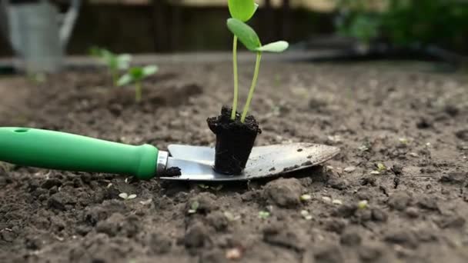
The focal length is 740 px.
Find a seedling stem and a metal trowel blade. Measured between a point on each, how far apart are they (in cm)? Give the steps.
Seedling stem: pixel (235, 78), depth: about 62.2 cm
Metal trowel blade: pixel (255, 164), depth: about 65.8 cm
Difference across the image: about 7.7 cm
Depth difference = 65.8 - 62.2 = 3.6 cm
Distance = sqrt(difference across the image^2 + depth difference^2) = sqrt(7.7^2 + 3.6^2) = 8.5 cm
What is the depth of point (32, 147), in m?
0.622
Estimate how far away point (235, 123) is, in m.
0.629
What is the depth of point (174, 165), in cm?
64.4
